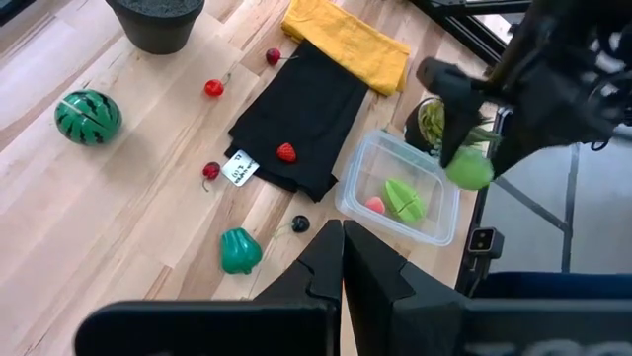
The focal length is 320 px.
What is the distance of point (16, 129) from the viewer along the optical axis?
35.4 cm

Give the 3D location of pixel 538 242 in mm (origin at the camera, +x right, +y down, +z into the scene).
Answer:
(1329, 372, 1909)

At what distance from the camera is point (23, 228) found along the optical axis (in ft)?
1.099

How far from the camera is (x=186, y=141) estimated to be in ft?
1.397

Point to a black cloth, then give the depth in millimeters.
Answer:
(311,109), 507 millimeters

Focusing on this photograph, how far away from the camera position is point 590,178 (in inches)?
90.90

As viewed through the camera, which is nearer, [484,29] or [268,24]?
[268,24]

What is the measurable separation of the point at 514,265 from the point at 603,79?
183.1 centimetres

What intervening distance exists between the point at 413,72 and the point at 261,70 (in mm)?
314

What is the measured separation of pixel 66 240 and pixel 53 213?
0.034 metres

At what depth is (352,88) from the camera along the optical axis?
0.543 metres

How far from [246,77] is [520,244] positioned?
194.0cm

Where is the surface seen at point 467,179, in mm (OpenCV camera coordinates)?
(160, -2, 342)

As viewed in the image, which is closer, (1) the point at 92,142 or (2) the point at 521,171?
(1) the point at 92,142

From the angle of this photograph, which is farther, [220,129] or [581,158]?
[581,158]

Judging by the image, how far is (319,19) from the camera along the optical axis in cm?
56.3

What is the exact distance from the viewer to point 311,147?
485mm

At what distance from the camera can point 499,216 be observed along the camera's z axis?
1.825 metres
